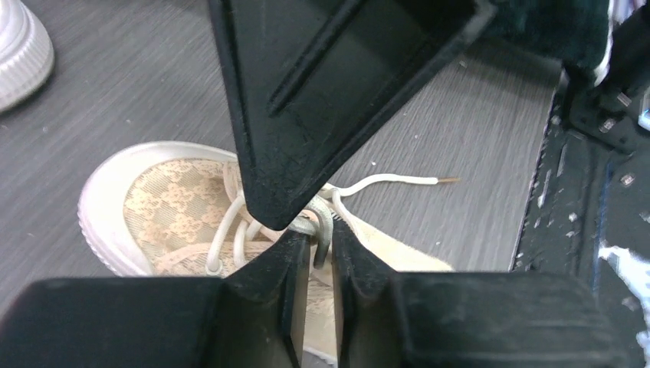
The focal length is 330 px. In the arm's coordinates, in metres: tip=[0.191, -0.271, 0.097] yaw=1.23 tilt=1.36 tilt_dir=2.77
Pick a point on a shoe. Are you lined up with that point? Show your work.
Shoe: pixel (161, 202)
Spot straight below the gripper: (319, 225)
Gap right in the image ~ -0.083 m
Gap up in the image ~ 0.022 m
Image right, in the arm's axes = (cos(yaw), sin(yaw)) = (cos(1.23), sin(1.23)) = (0.334, 0.942)
Image up, in the arm's axes = (-sin(yaw), cos(yaw)) = (-0.942, 0.334)
Move = gap right * image right + gap up * image up = -0.083 * (0.334, 0.942) + 0.022 * (-0.942, 0.334) = (-0.048, -0.071) m
Goal = tip + move = (0.191, -0.271) + (-0.048, -0.071) = (0.143, -0.342) m
Length of the move = sqrt((-0.048)**2 + (-0.071)**2) = 0.086 m
Lined up (within 0.02 m)? 0.086 >= 0.02, so no
